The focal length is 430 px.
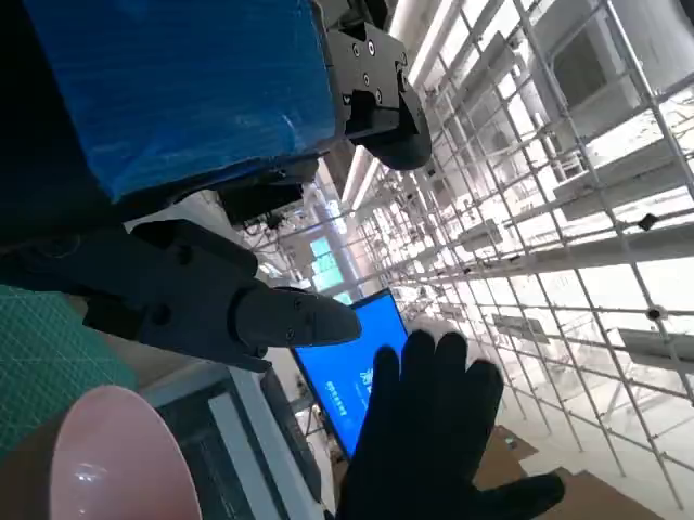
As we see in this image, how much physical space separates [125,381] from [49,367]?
0.473 feet

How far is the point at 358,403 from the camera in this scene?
1.20 metres

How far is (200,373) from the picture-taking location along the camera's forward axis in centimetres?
105.8

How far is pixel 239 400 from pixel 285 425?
0.18 meters

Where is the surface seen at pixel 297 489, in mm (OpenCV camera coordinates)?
(-115, 545, 1016)

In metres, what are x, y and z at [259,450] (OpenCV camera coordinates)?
(-0.206, 0.450, 1.016)

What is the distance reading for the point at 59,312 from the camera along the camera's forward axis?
470 millimetres

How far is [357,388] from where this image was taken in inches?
47.40

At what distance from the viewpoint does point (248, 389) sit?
40.19 inches

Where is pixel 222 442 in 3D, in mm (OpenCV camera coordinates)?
(-308, 452, 1061)

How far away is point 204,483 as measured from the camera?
1.07m

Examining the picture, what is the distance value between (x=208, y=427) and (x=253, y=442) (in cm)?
13.2

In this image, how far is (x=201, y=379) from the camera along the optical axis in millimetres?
1058

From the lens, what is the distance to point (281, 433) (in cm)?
105.5

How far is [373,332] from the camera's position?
1215mm
